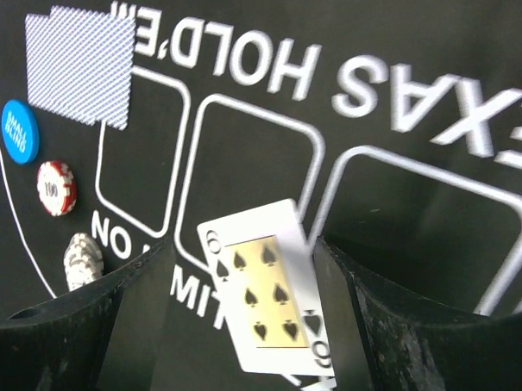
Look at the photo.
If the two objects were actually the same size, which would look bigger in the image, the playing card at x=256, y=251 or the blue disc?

The playing card

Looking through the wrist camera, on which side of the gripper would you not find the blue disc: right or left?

Right

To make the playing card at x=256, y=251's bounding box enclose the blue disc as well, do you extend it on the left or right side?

Left

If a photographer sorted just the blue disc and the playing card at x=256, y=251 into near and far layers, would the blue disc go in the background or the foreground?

The background

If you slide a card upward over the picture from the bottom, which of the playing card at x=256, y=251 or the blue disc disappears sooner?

The playing card

